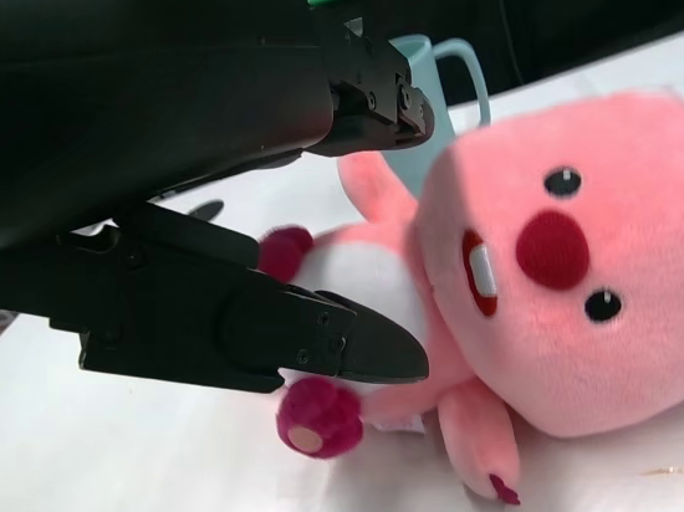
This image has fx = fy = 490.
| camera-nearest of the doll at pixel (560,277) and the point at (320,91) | the point at (320,91) |
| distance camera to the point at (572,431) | 0.175 metres |
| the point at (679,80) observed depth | 0.375 metres |
